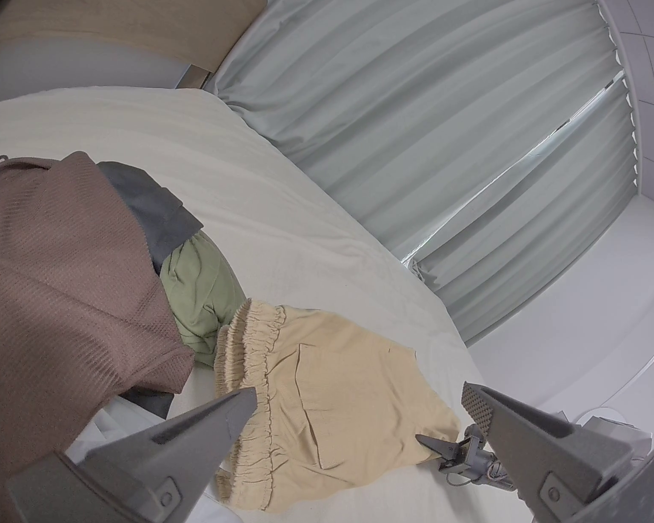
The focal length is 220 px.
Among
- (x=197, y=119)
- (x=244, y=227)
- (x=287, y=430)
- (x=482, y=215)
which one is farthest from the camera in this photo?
(x=482, y=215)

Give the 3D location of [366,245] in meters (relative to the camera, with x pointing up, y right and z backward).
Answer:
(0.072, 0.173, -0.952)

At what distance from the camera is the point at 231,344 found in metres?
0.147

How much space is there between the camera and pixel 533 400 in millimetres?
1249

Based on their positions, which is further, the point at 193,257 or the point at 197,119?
the point at 197,119

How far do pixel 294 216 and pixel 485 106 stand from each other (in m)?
1.147

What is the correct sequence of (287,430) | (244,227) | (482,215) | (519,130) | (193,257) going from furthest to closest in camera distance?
(482,215) → (519,130) → (244,227) → (193,257) → (287,430)

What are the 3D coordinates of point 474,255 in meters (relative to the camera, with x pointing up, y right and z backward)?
(0.056, 1.013, -1.320)

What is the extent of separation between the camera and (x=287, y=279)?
0.367 metres

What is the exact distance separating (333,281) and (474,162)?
43.62 inches

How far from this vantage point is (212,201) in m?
0.349

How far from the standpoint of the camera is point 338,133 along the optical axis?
0.981 meters

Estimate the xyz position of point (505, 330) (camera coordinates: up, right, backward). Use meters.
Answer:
(-0.643, 1.712, -1.641)

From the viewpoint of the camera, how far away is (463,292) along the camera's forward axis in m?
1.526

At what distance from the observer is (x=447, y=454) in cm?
24.2

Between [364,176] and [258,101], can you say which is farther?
[364,176]

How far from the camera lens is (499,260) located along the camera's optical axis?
52.90 inches

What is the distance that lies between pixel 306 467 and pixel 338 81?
1193 mm

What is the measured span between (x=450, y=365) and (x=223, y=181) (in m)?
0.895

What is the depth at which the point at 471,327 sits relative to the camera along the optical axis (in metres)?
1.689

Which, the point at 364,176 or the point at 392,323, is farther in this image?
the point at 364,176

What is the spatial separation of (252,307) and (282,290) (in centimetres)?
18.9

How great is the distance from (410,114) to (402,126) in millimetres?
71
